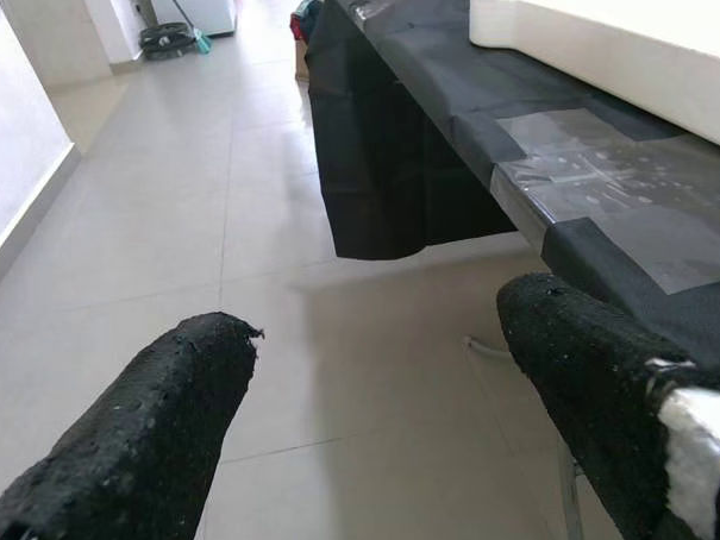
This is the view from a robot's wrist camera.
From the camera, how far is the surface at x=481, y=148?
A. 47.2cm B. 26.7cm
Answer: B
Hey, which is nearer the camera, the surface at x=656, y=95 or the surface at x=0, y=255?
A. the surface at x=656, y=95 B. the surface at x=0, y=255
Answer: A
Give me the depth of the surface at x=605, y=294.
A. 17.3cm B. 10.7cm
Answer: A
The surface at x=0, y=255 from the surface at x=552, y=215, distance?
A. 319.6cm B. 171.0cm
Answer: B
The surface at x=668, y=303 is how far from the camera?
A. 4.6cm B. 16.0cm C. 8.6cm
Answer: B
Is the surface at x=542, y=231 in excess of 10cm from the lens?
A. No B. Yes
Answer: B
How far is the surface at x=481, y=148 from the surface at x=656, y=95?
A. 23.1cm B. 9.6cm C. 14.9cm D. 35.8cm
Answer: B
